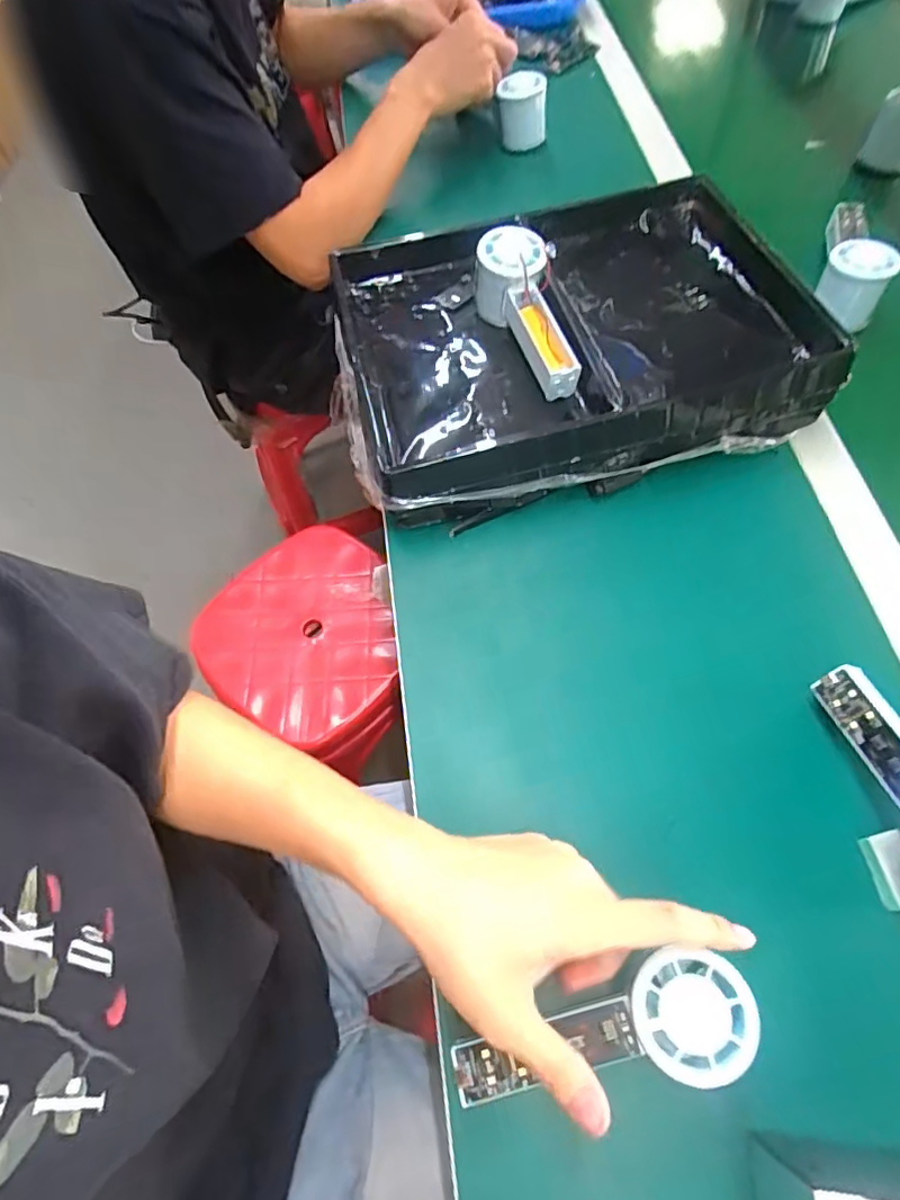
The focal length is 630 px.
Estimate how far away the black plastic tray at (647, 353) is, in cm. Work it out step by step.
Edges: (350, 442), (852, 339)
True size ~ 45.2 cm
Apparent size = sqrt((852 - 350)**2 + (442 - 339)**2) = 512 px
Depth = focal length * true size / apparent size = 630 * 45.2 / 512 = 55.6 cm
